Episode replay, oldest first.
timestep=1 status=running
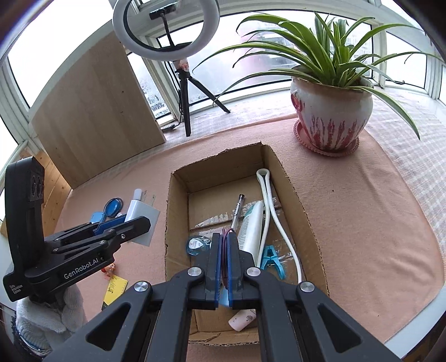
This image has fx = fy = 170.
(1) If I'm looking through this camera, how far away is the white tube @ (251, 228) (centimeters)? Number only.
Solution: 20.6
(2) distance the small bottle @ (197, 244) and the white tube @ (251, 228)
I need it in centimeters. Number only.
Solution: 8.5
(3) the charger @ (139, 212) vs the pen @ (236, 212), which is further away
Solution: pen
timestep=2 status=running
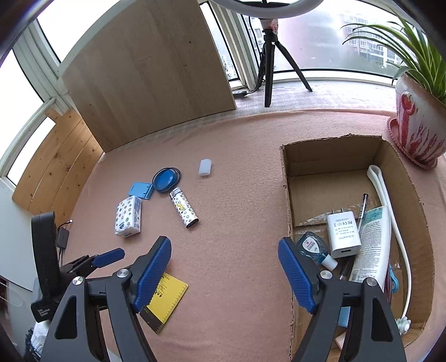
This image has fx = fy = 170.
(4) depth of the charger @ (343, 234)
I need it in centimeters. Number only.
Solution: 14.7
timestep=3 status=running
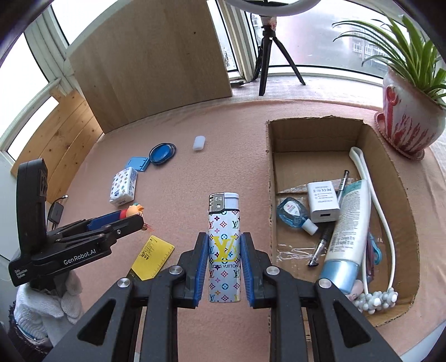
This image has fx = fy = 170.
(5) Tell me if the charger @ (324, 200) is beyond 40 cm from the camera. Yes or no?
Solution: No
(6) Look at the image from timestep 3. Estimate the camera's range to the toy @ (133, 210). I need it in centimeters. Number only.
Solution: 18.8
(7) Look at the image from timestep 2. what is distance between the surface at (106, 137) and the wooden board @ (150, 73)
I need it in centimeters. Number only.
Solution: 32.5
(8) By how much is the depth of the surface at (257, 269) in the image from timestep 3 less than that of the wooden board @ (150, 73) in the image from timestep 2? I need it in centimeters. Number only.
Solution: 25.6
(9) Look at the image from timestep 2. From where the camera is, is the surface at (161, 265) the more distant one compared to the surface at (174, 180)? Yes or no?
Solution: No
